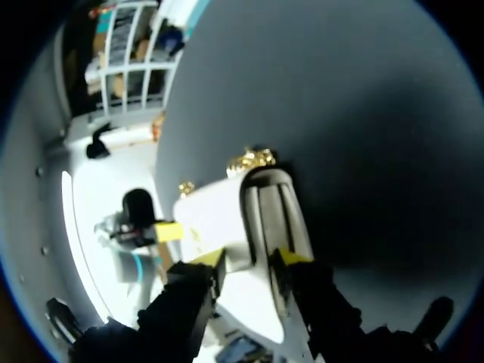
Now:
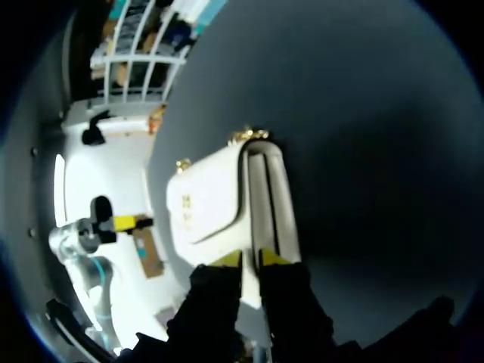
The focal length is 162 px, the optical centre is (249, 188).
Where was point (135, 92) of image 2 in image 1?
[135, 101]
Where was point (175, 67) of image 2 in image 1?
[171, 72]
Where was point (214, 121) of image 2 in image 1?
[212, 136]
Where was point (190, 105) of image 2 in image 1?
[186, 117]
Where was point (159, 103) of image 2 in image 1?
[161, 110]
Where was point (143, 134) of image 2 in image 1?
[147, 142]
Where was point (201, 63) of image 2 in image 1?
[191, 71]
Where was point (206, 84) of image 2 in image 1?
[199, 94]
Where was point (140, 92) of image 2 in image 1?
[139, 101]
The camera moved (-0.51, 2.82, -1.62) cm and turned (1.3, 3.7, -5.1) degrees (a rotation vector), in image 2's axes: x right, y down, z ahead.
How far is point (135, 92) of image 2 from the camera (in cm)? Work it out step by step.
Match in image 1: (135, 101)
Lens distortion: too large to triangulate
Depth ~ 247.1 cm
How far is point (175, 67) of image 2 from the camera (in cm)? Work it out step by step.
Match in image 1: (171, 72)
Lens distortion: too large to triangulate
Depth ~ 206.1 cm
